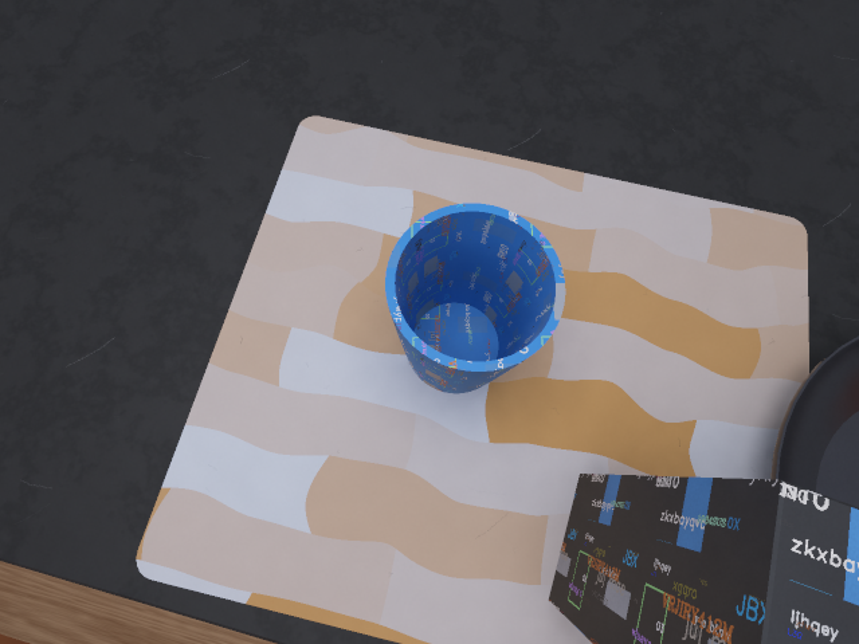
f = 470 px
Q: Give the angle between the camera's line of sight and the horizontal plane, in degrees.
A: 73
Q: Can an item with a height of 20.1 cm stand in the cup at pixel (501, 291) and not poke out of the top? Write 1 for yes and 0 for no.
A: 0
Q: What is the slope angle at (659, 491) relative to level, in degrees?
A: 90
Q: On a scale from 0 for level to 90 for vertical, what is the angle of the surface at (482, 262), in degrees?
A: 86
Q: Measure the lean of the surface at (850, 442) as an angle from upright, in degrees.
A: 90
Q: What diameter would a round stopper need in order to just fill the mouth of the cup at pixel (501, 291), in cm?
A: 7.2
